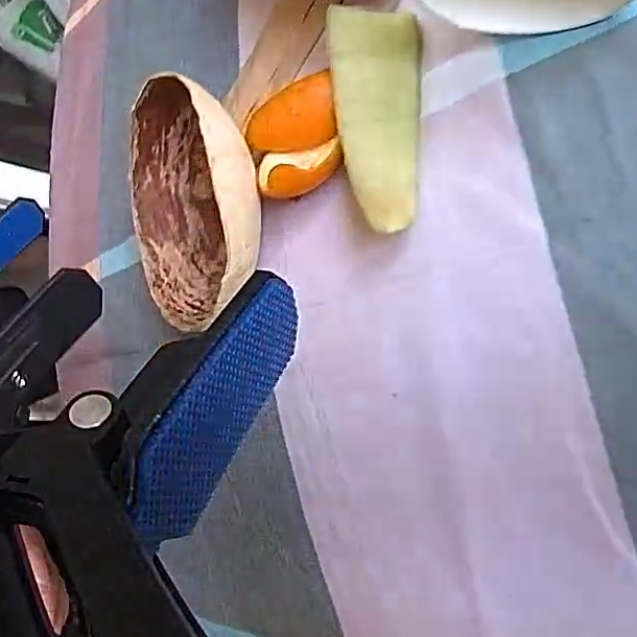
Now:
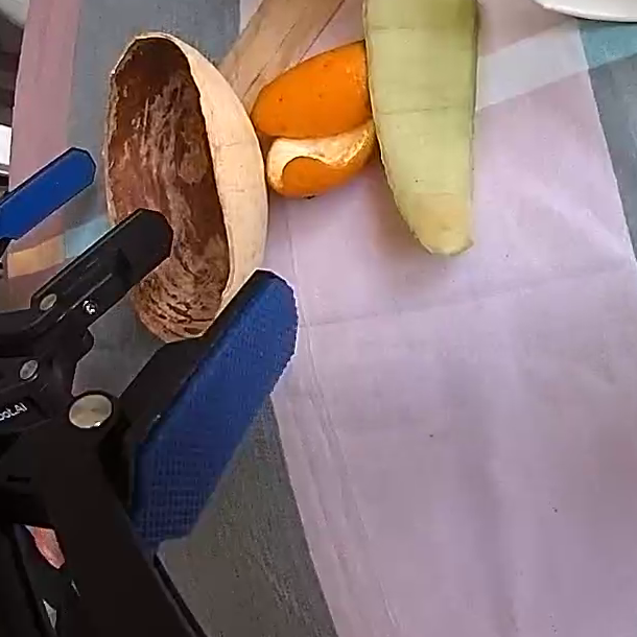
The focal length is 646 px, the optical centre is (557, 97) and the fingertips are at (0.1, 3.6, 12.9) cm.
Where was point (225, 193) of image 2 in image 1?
[221, 201]
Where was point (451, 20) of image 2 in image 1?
[397, 45]
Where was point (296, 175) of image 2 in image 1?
[278, 181]
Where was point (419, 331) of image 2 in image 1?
[381, 309]
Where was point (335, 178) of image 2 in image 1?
[312, 181]
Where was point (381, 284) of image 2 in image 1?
[350, 269]
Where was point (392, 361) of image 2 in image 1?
[360, 337]
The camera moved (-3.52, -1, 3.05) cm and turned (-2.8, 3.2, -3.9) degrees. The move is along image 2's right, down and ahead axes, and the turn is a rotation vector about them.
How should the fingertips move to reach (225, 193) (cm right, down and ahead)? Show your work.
In image 1: (221, 201)
Lens distortion: too large to triangulate
Estimated depth ≈ 15.9 cm
Right of the camera ≈ -9.1 cm
Down from the camera ≈ 2.7 cm
Offset = (right, down, depth) - fingertips = (-9.1, 2.7, 15.9) - (0.1, 3.6, 12.9) = (-9.2, -0.9, 3.0) cm
Between the fingers? no
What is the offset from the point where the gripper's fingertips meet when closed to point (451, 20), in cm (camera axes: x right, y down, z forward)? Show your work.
In image 1: (397, 45)
Lens distortion: small
With the camera's turn undone = (397, 45) rotated by (2.8, -3.2, 3.9) degrees = (362, 0)
Parallax in x = 362 - 451 = -89 px
Pixels from centre = 362 - 557 = -195 px
Depth = (focal length × move right - pixels from centre × move ahead) / parallax = (646 × (-3.52) - (-195) × 3.05) / (-89) = (-2273.92 - (-594.75)) / (-89) = -1679.17 / (-89) = 18.9 cm
Right of the camera = (x - centre x) × depth / focal length = (451 - 557) × 18.9 / 646 = -3.1 cm
Down from the camera = (y - centre y) × depth / focal length = (20 - 97) × 18.9 / 646 = -2.3 cm
Offset = (right, down, depth) - fingertips = (-3.1, -2.3, 18.9) - (0.1, 3.6, 12.9) = (-3.2, -5.9, 6.0) cm
Between the fingers? no
